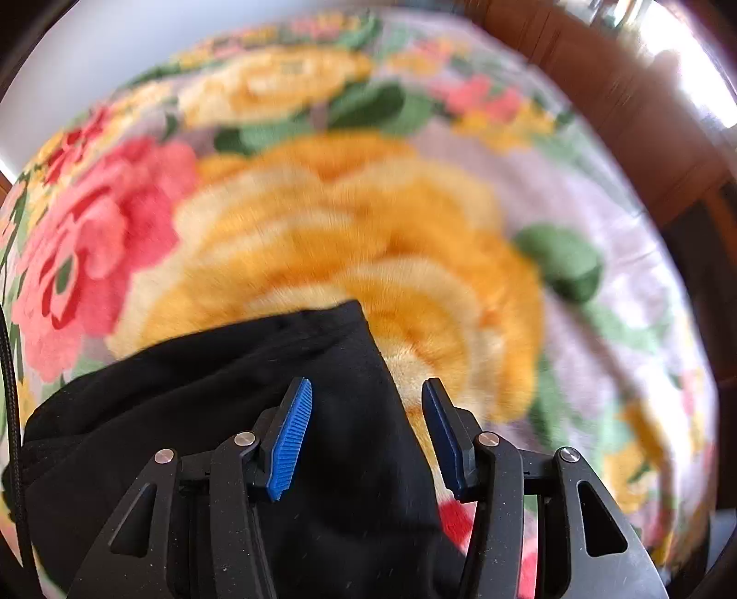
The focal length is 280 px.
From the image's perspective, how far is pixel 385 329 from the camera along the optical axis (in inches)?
5.76

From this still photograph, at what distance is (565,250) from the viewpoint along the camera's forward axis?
0.174 m

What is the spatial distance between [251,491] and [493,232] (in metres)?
0.189

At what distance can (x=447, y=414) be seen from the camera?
0.088 m

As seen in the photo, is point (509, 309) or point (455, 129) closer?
point (509, 309)

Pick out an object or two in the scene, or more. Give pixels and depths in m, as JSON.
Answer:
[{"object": "floral blanket", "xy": [576, 194], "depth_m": 0.200}]

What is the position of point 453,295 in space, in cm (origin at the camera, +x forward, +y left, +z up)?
(15.4, -4.7, 1.1)

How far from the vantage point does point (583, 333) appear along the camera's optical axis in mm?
152

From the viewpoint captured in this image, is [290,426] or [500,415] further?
[500,415]

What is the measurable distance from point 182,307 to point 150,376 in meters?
0.046

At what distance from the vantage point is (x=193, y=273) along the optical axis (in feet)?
0.499

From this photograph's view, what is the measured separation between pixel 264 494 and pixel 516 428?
12.9cm

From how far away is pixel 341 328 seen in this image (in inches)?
5.66

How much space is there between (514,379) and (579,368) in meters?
0.054

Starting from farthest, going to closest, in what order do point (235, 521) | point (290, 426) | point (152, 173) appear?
point (152, 173)
point (290, 426)
point (235, 521)

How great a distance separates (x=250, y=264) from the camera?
0.155 metres

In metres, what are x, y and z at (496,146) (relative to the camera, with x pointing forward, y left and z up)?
(0.210, -0.117, 0.154)

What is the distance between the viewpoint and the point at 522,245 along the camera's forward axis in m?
0.171
